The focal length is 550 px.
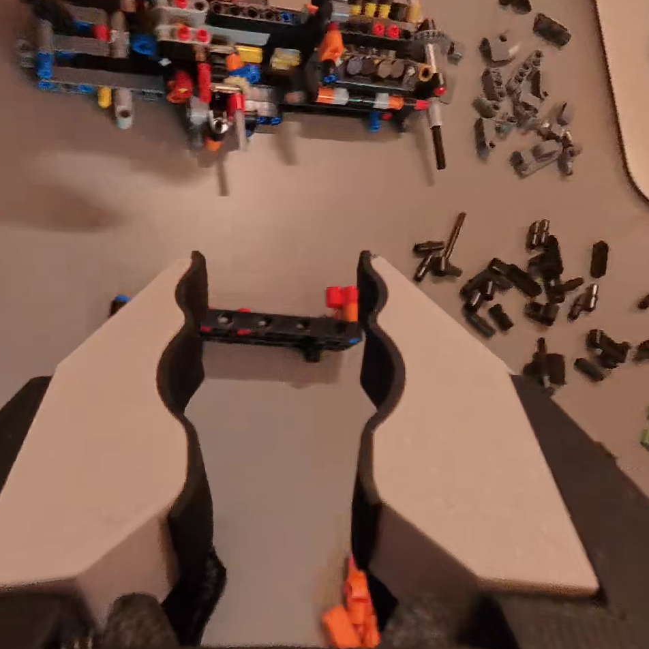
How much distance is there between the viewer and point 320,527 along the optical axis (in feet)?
0.76

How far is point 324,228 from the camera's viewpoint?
270 mm

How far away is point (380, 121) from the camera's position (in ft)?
0.98

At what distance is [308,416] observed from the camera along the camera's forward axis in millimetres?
241

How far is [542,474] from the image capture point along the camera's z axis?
7.9cm

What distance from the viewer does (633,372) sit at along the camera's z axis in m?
0.32

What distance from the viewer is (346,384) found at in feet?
0.83

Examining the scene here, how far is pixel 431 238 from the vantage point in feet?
0.96

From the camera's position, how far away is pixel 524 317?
0.30m
